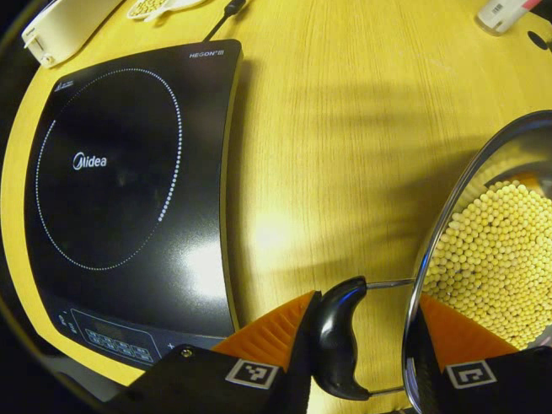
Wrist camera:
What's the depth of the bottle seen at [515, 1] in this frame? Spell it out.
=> fifteen centimetres
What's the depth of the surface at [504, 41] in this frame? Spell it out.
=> twenty-four centimetres
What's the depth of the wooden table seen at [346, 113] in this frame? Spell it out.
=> twenty-four centimetres
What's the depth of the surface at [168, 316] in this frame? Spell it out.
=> nineteen centimetres
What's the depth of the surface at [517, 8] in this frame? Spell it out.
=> sixteen centimetres
